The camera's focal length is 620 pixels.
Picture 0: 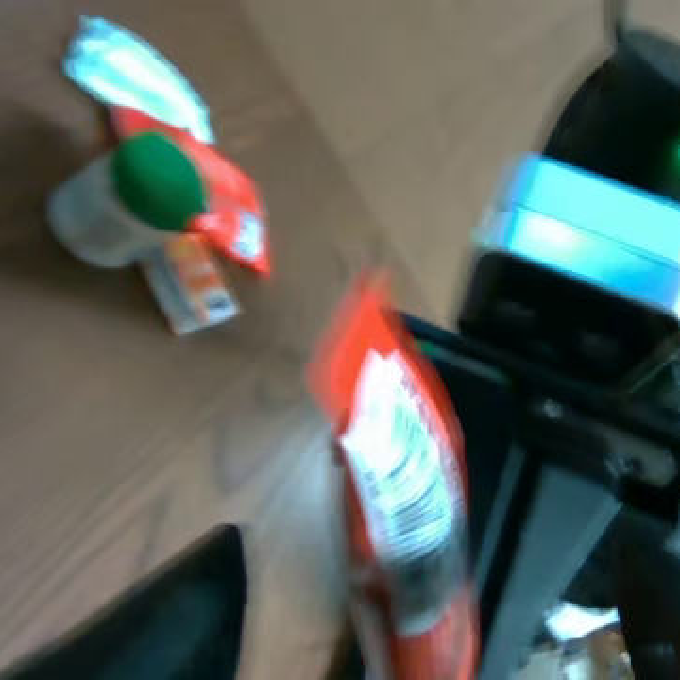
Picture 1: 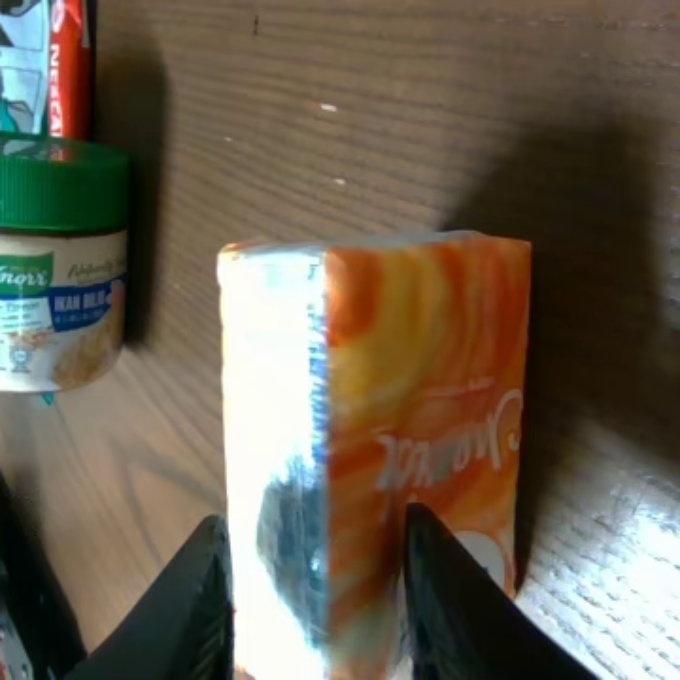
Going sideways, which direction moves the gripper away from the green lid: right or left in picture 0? right
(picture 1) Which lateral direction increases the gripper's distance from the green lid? right
